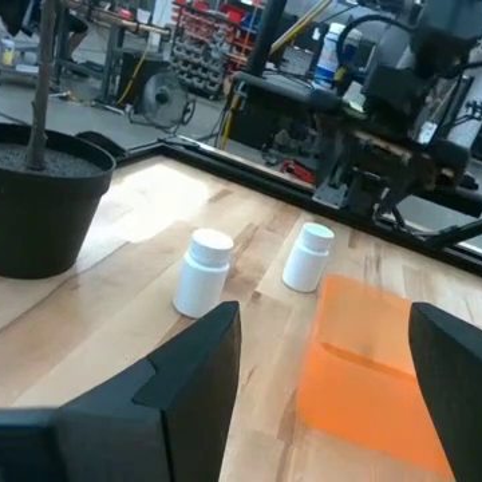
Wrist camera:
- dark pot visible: Yes
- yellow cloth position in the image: No yellow cloth in view
